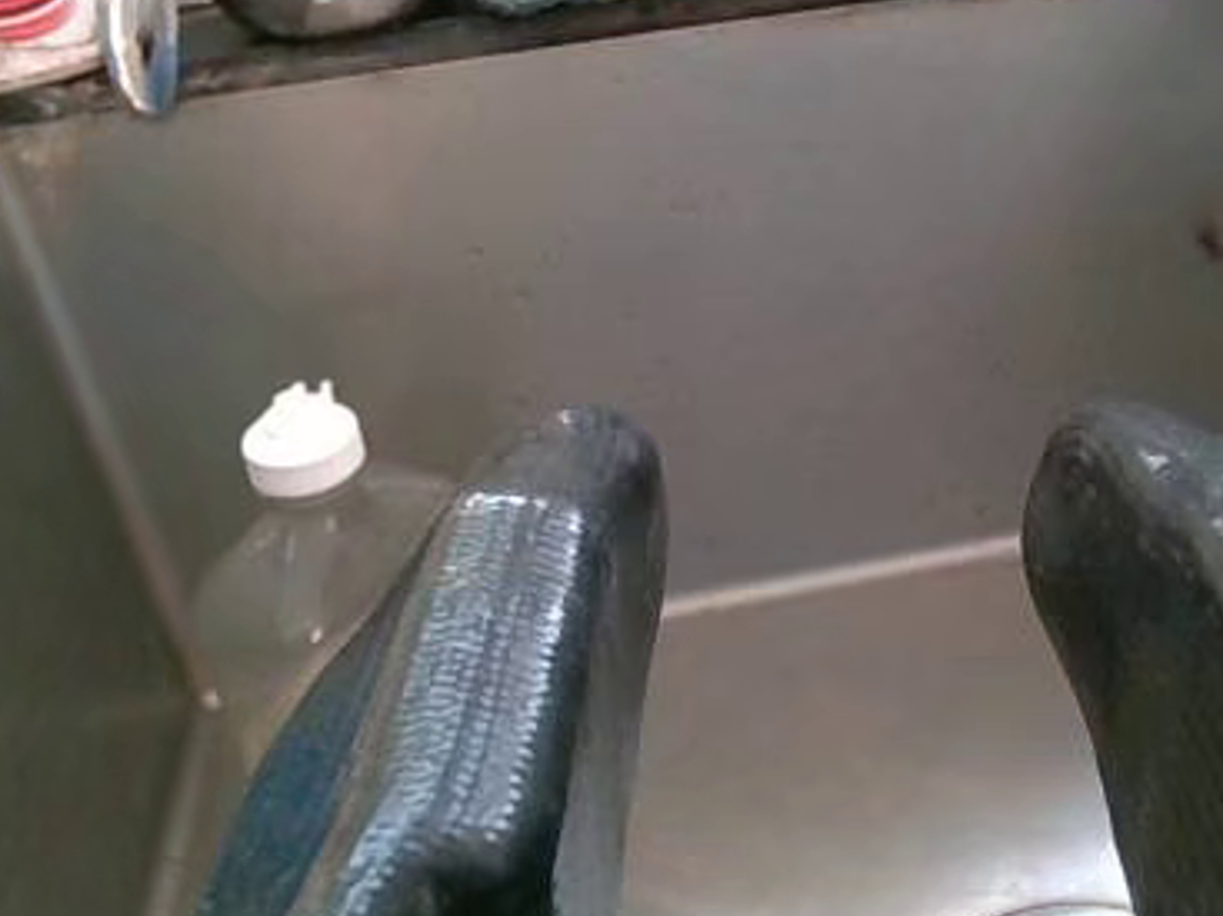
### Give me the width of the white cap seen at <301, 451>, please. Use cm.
2.9 centimeters.

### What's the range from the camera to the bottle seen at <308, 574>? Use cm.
33.5 centimeters.

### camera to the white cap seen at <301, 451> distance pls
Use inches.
12.9 inches.

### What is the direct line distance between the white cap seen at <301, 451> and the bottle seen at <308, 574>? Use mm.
32 millimeters.

